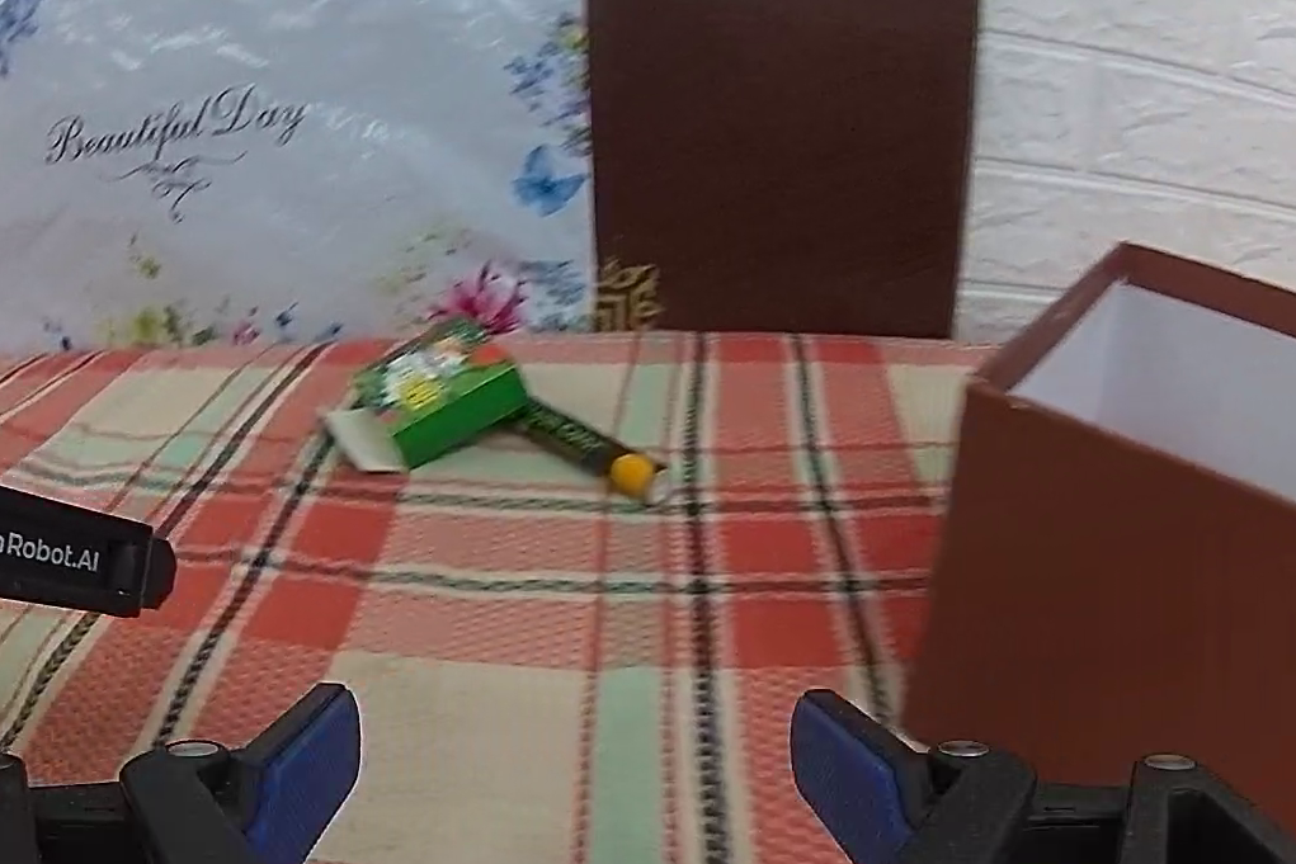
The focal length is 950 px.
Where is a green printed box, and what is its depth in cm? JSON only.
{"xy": [447, 382], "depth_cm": 39.4}
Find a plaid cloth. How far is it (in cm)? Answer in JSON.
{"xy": [574, 674], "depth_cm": 26.7}
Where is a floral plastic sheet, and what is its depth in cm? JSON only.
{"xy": [314, 119], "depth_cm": 48.0}
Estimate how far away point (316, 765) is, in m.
0.106
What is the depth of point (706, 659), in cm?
27.2
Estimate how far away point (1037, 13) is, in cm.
45.2
